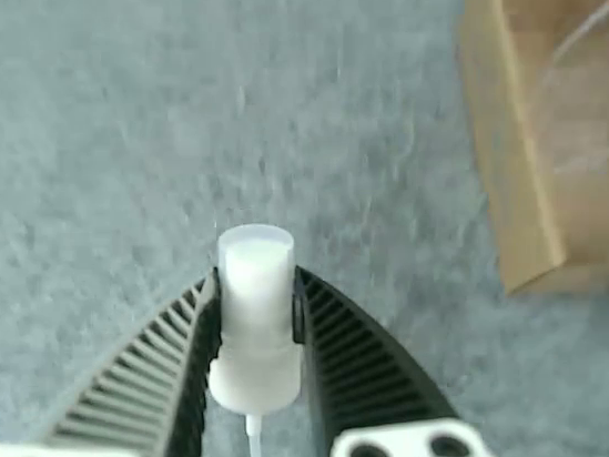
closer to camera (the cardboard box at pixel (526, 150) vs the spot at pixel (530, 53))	The cardboard box at pixel (526, 150)
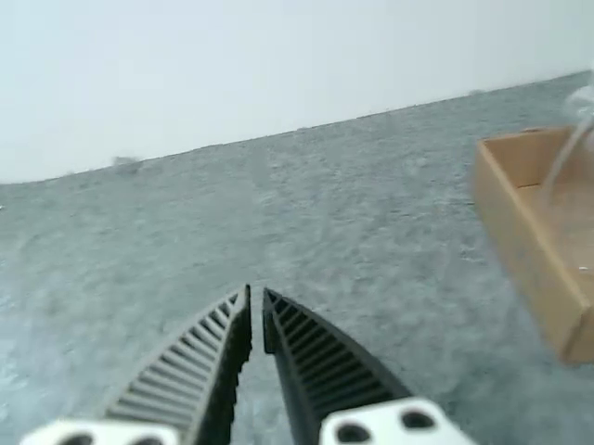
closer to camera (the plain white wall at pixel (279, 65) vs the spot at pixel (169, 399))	The spot at pixel (169, 399)
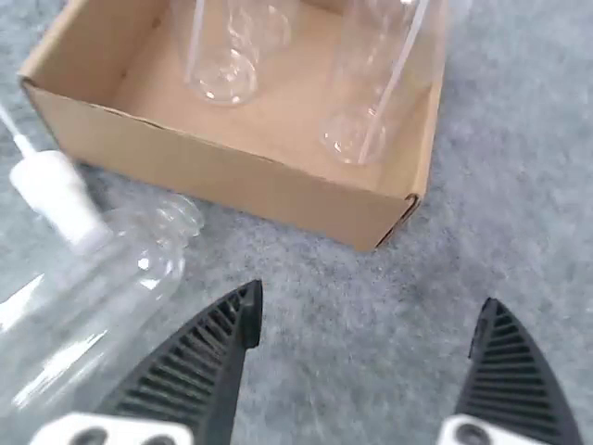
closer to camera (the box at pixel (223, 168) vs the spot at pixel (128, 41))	The box at pixel (223, 168)
